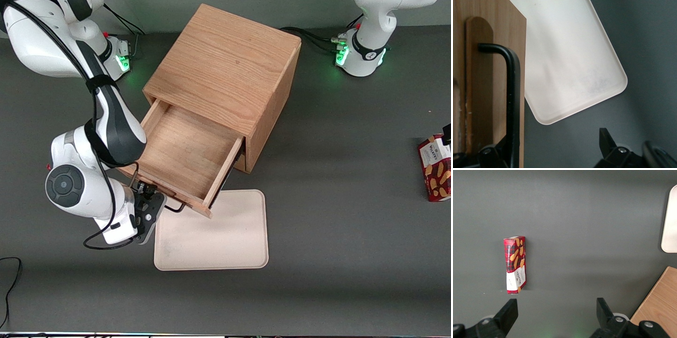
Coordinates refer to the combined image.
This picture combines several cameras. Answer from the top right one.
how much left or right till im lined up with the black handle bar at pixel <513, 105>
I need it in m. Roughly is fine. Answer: Left: 0.03 m
